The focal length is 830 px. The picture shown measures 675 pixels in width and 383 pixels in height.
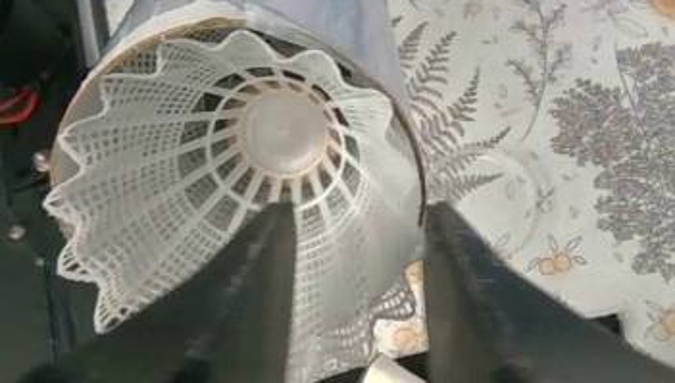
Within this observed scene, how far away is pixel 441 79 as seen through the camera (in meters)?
0.490

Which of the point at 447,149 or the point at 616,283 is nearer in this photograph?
the point at 616,283

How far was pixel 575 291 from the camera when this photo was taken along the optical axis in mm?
428

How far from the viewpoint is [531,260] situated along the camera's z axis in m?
0.441

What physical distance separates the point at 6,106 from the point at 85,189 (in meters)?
0.477

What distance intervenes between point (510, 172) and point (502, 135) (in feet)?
0.073

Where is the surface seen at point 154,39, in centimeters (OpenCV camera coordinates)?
(-2.9, -2.5, 13.3)

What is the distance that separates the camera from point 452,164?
0.472 m

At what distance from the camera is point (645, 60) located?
451 millimetres

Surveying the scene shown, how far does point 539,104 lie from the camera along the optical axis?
18.29 inches

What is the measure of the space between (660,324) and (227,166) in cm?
31.4

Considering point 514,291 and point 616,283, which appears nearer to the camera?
point 514,291

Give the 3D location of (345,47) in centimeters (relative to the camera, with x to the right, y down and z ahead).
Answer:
(0.1, -2.4, 13.8)

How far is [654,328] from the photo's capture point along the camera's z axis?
1.345 feet

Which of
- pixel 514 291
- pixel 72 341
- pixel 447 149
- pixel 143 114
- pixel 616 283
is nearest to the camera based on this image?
pixel 514 291

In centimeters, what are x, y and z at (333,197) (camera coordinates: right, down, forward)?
(-0.1, 0.1, 15.6)

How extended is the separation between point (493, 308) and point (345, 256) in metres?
0.065

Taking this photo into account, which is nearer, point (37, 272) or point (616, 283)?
point (616, 283)

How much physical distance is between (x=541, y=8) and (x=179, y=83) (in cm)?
38.0

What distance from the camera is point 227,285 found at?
10.3 centimetres

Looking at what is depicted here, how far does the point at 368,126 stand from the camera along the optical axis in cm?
14.2

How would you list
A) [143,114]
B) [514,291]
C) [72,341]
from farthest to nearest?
[72,341] → [143,114] → [514,291]
